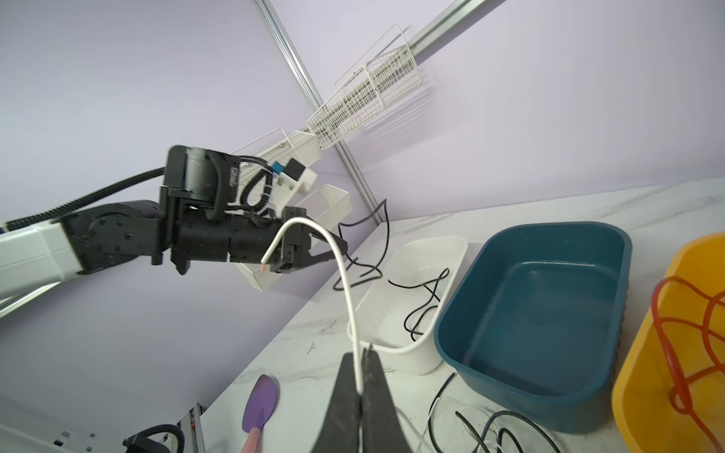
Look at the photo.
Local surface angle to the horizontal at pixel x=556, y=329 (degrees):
2°
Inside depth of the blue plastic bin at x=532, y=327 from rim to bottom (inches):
2.6 inches
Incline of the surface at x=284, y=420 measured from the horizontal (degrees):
0°
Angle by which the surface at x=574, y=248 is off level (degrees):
77°
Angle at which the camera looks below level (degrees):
18°
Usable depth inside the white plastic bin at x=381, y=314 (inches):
2.5 inches
